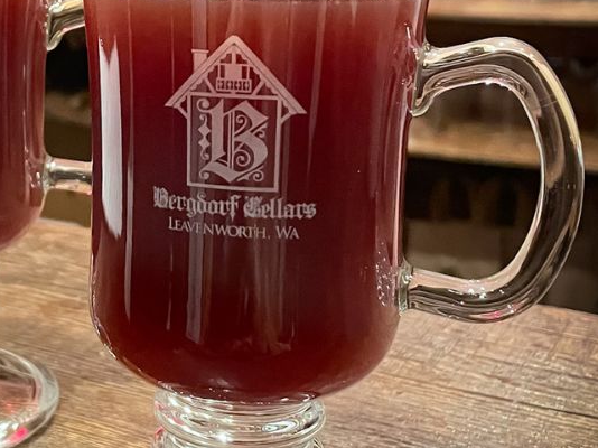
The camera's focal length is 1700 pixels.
What's the minimum gripper opening that fits around the mug handle at pixel (x=551, y=179) in inches? Answer in JSON.

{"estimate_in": 1.5}

From the deep red liquid at pixel (x=319, y=161), how far is the mug handle at pixel (x=551, y=179) in inches? Answer in JSON.

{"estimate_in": 2.1}

Give me the longest visible dimension of the mug handle at pixel (x=551, y=179). Give it in inches. Answer in JSON.

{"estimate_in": 2.3}

How far off is the mug handle at pixel (x=551, y=179) from whoever took this picture in inches? Answer in JSON.

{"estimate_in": 14.0}

